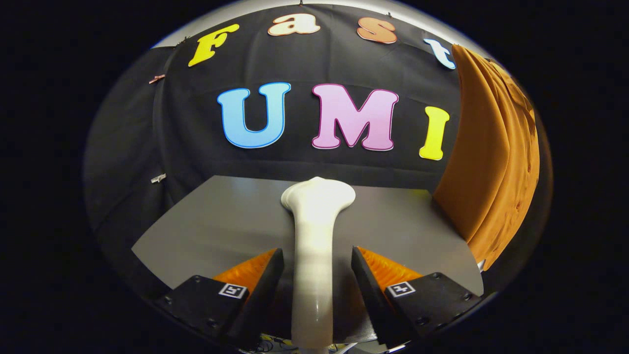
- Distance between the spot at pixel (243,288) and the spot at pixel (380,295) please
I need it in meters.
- About 0.078 meters, straight-line.
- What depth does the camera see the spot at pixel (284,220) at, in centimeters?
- I'd estimate 24.8 centimeters.
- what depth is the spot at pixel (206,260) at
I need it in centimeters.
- About 16.8 centimeters.
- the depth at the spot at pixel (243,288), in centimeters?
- That's 6.1 centimeters.
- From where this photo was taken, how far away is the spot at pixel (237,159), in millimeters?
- Depth: 694 millimeters.
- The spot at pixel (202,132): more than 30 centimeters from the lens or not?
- Yes.
